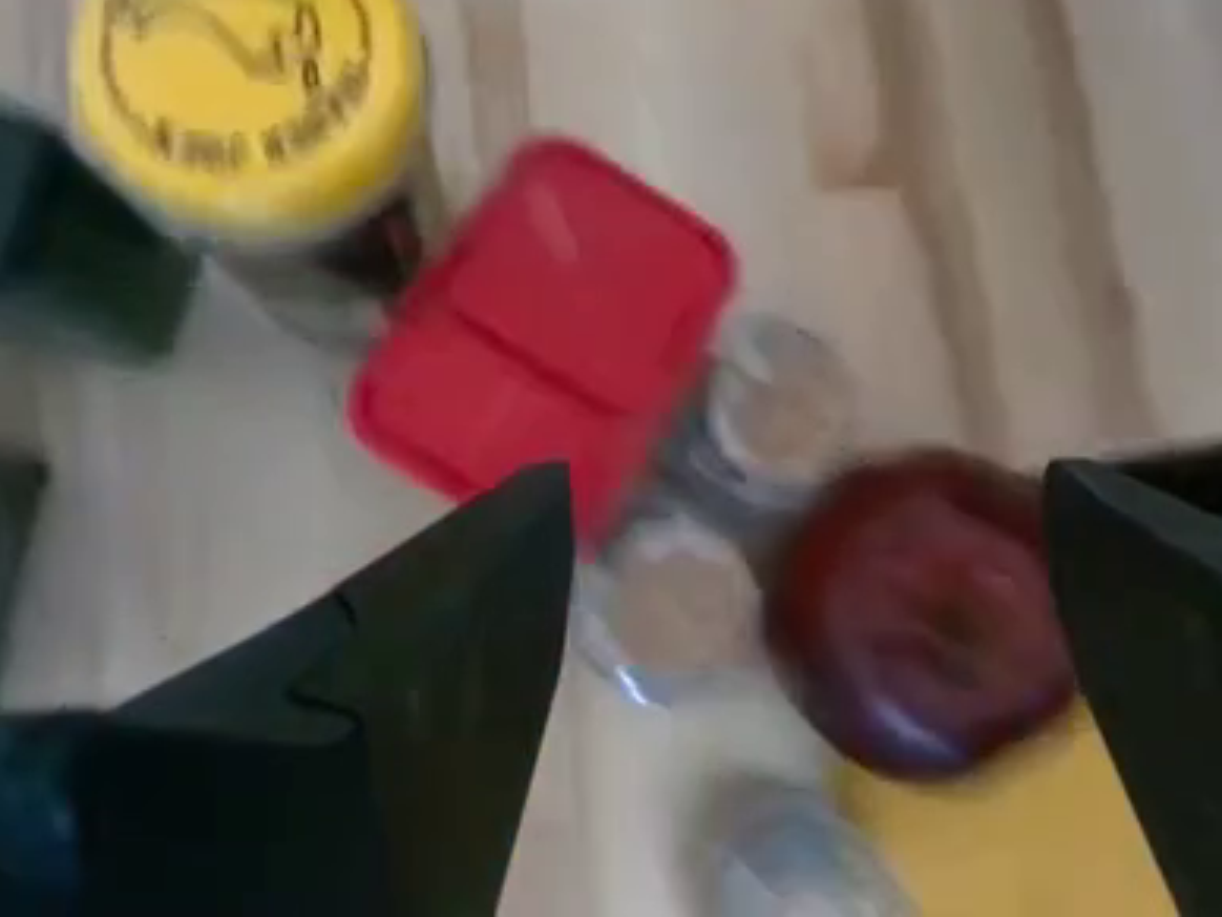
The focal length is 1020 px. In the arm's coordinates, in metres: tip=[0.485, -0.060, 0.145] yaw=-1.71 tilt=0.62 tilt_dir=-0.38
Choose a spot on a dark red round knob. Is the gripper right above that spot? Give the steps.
Dark red round knob: pixel (914, 609)
Where the gripper would land: (692, 550)
Gap right in the picture ≈ 0.041 m
Gap up in the picture ≈ -0.011 m
Picture right, in the arm's axes = (cos(yaw), sin(yaw)) = (cos(-1.71), sin(-1.71)) = (-0.139, -0.990)
Picture up, in the arm's axes = (-sin(yaw), cos(yaw)) = (0.990, -0.139)
Move = gap right · picture right + gap up · picture up = 0.041 · (-0.139, -0.990) + (-0.011) · (0.990, -0.139) = (-0.017, -0.039) m
New position = tip + move = (0.485, -0.060) + (-0.017, -0.039) = (0.468, -0.099) m
Distance to move = √((-0.017)² + (-0.039)²) = 0.043 m
Lined up (within 0.02 m)? 0.043 ≥ 0.02, so no
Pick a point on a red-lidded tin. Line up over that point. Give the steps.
Red-lidded tin: pixel (540, 341)
Where the gripper would land: (692, 550)
Gap right in the picture ≈ -0.030 m
Gap up in the picture ≈ 0.034 m
Picture right, in the arm's axes = (cos(yaw), sin(yaw)) = (cos(-1.71), sin(-1.71)) = (-0.139, -0.990)
Picture up, in the arm's axes = (-sin(yaw), cos(yaw)) = (0.990, -0.139)
Move = gap right · picture right + gap up · picture up = -0.030 · (-0.139, -0.990) + 0.034 · (0.990, -0.139) = (0.038, 0.025) m
New position = tip + move = (0.485, -0.060) + (0.038, 0.025) = (0.523, -0.035) m
Distance to move = √(0.038² + 0.025²) = 0.045 m
Already lined up (within 0.02 m)? 0.045 ≥ 0.02, so no
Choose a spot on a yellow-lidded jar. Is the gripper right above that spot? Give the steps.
Yellow-lidded jar: pixel (244, 42)
Where the gripper would land: (692, 550)
Gap right in the picture ≈ -0.074 m
Gap up in the picture ≈ 0.068 m
Picture right, in the arm's axes = (cos(yaw), sin(yaw)) = (cos(-1.71), sin(-1.71)) = (-0.139, -0.990)
Picture up, in the arm's axes = (-sin(yaw), cos(yaw)) = (0.990, -0.139)
Move = gap right · picture right + gap up · picture up = -0.074 · (-0.139, -0.990) + 0.068 · (0.990, -0.139) = (0.078, 0.064) m
New position = tip + move = (0.485, -0.060) + (0.078, 0.064) = (0.563, 0.004) m
Distance to move = √(0.078² + 0.064²) = 0.101 m
Lined up (within 0.02 m)? 0.101 ≥ 0.02, so no
